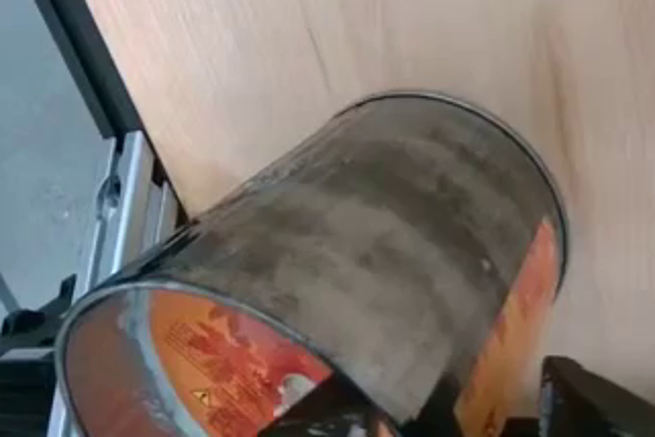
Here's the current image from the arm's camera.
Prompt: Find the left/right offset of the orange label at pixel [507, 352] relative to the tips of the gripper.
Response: Right: 1.2 cm

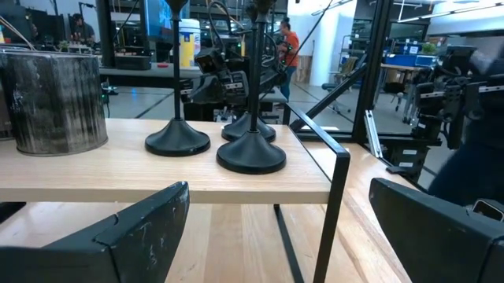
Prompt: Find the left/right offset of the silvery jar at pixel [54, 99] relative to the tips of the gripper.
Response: Left: 18.1 cm

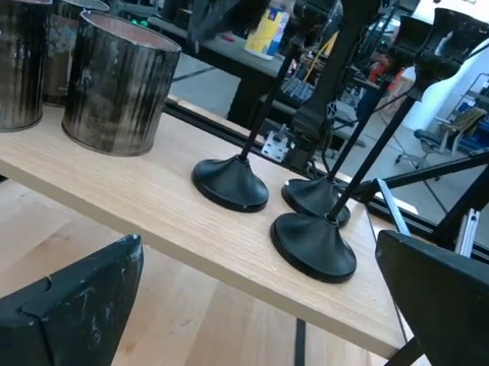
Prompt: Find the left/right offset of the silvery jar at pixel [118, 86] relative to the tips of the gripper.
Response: Left: 8.6 cm

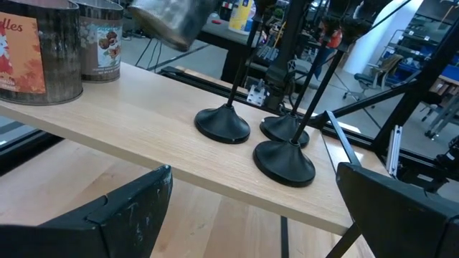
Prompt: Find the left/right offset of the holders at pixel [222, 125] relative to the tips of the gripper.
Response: Left: 2.0 cm

